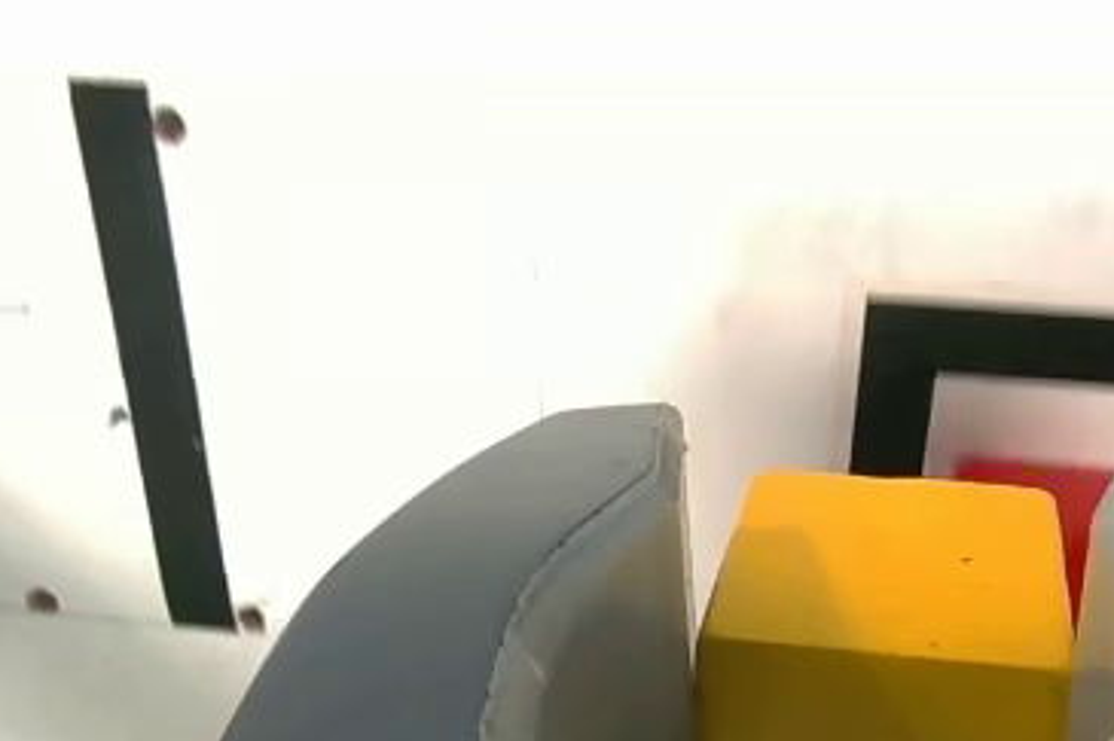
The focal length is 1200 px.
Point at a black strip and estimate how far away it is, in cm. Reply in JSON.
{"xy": [114, 111], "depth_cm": 28.0}
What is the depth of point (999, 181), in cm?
26.2
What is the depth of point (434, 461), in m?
0.309
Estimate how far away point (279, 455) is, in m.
0.315
